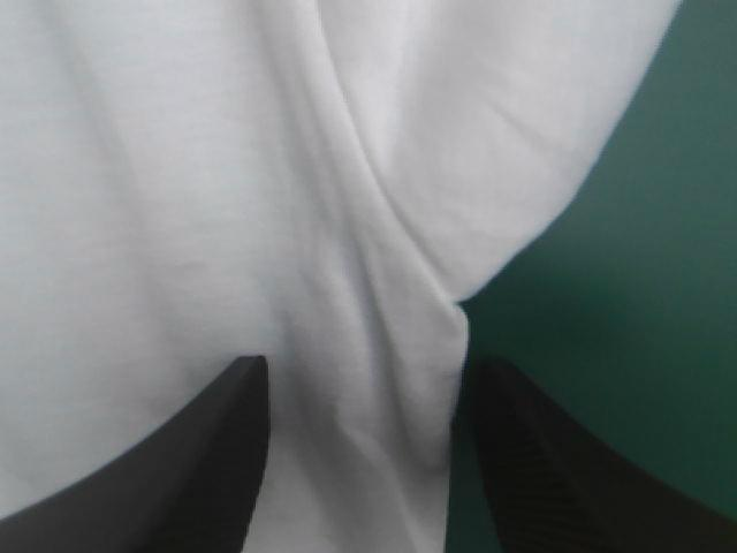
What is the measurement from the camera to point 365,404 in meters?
0.122

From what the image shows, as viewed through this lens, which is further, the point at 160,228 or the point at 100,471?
the point at 160,228

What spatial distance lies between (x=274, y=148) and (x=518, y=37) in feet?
0.156

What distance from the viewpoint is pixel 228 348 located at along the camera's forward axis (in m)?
0.118

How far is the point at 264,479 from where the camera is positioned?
0.128 m

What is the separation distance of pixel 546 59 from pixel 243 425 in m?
0.084

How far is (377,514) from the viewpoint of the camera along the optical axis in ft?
0.426

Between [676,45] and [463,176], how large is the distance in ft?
0.139

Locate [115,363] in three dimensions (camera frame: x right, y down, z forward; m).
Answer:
(-0.051, 0.023, 0.117)

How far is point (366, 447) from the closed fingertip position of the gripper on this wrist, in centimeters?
1.1

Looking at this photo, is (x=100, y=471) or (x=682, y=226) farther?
(x=682, y=226)

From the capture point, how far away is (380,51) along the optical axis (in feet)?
0.332

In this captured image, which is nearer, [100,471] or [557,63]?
[100,471]

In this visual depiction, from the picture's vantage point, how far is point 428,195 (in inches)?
4.24

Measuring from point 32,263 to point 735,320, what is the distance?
0.139 meters

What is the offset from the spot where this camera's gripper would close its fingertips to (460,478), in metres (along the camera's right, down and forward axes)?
(0.019, 0.019, 0.005)

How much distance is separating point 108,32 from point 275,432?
8.5 centimetres

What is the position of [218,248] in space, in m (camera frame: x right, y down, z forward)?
(-0.029, 0.000, 0.111)

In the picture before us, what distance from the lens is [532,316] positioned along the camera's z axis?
0.377ft

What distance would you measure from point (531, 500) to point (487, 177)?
55 mm

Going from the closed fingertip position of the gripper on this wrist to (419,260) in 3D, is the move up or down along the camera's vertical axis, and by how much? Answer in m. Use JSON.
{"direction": "up", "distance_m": 0.030}

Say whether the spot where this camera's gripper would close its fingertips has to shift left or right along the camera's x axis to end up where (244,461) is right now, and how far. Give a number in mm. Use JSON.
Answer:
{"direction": "left", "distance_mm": 23}

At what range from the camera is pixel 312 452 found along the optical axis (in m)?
0.125

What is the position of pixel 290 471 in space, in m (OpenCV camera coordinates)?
(-0.017, 0.049, 0.127)

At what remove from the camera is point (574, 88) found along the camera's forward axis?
0.102 meters
